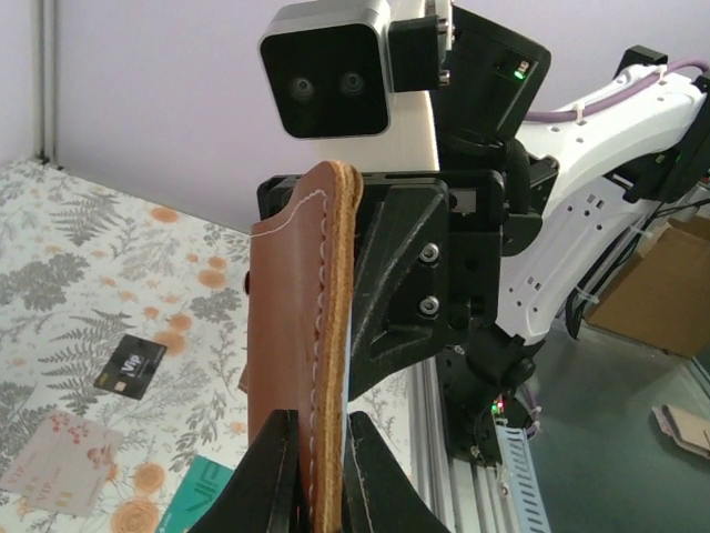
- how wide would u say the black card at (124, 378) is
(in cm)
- 5.4 cm
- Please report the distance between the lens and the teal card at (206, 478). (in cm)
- 46.8 cm
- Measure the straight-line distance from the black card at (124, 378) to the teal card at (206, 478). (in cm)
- 14.7 cm
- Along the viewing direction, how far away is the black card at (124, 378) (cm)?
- 53.0 cm
